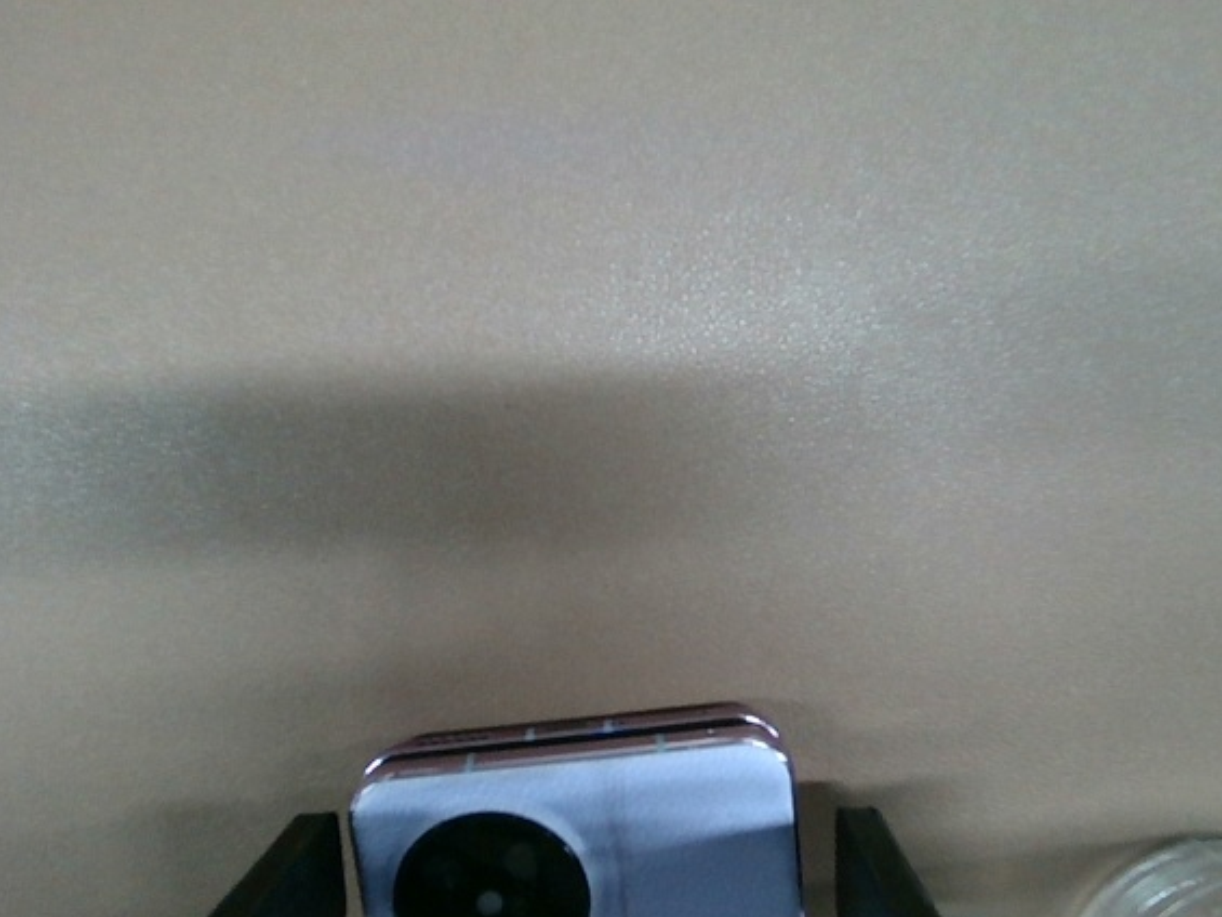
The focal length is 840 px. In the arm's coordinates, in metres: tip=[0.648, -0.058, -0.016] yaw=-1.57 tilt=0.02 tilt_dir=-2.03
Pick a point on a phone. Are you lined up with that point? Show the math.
Phone: pixel (580, 874)
Spot straight below the gripper: (590, 824)
Gap right in the picture ≈ 0.000 m
Gap up in the picture ≈ 0.005 m (measured in the arm's xy plane; from this camera angle, the point appears below the landing spot)
Picture right, in the arm's axes = (cos(yaw), sin(yaw)) = (cos(-1.57), sin(-1.57)) = (0.001, -1.000)
Picture up, in the arm's axes = (-sin(yaw), cos(yaw)) = (1.000, 0.001)
Move = gap right · picture right + gap up · picture up = 0.000 · (0.001, -1.000) + 0.005 · (1.000, 0.001) = (0.005, 0.000) m
Goal = tip + move = (0.648, -0.058) + (0.005, 0.000) = (0.653, -0.058) m
Distance to move = √(0.005² + 0.000²) = 0.005 m
Lined up (within 0.02 m)? 0.005 < 0.02, so yes
